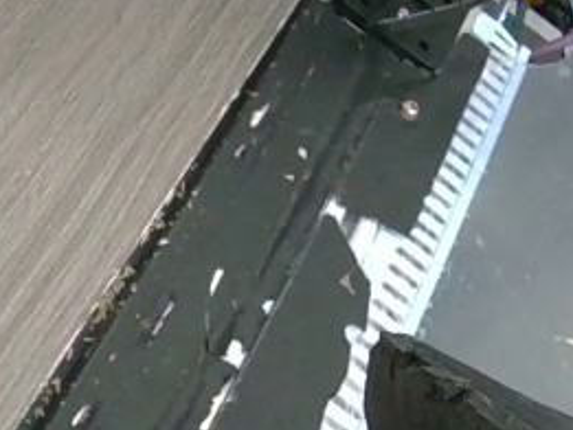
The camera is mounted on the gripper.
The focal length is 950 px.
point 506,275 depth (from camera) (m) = 0.517
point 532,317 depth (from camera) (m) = 0.515
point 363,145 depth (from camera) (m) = 0.502
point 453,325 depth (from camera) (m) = 0.487
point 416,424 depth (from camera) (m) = 0.131
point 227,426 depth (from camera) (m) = 0.404
